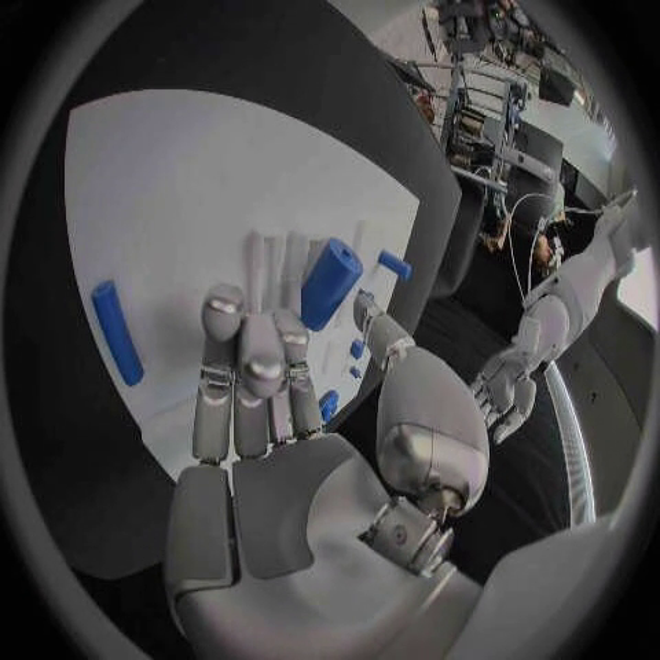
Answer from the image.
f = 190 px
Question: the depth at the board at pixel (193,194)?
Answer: 7.7 cm.

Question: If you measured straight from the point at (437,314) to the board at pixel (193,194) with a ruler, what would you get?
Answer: 264.4 cm.

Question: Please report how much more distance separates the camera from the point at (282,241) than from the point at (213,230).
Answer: 3.3 cm.

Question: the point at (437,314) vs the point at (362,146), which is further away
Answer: The point at (437,314).

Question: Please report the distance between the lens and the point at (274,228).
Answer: 12.3 cm.

